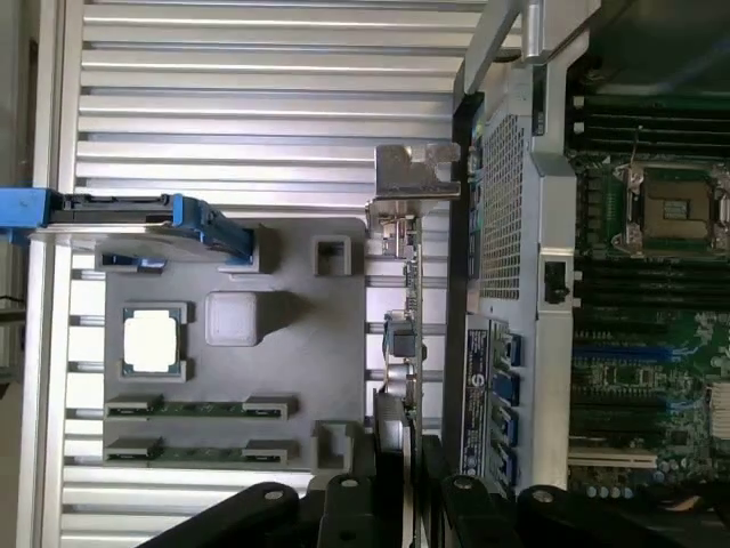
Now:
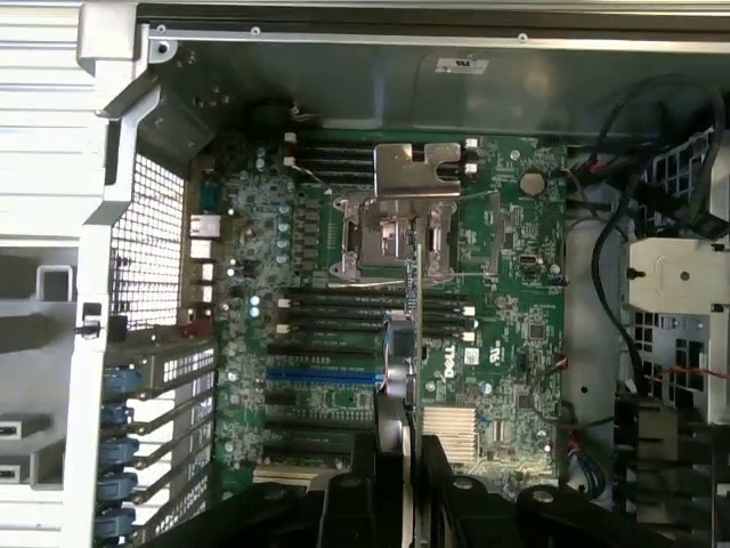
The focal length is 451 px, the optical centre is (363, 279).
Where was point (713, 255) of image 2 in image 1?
out of view
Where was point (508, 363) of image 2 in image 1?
out of view
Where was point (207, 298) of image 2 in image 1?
hidden
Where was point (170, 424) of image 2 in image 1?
hidden
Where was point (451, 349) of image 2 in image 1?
out of view
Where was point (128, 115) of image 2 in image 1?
[554, 61]
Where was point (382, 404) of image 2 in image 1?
on the gripper
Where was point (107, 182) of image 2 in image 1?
[534, 132]
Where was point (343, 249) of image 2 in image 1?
[629, 220]
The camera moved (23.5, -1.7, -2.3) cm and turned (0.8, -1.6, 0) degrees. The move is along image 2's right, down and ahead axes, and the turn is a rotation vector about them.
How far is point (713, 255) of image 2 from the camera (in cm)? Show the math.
In image 1: out of view, so can't triangulate
Estimated depth ≈ 28.1 cm
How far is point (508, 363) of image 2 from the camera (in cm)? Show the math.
In image 1: out of view, so can't triangulate
Estimated depth ≈ 36.7 cm
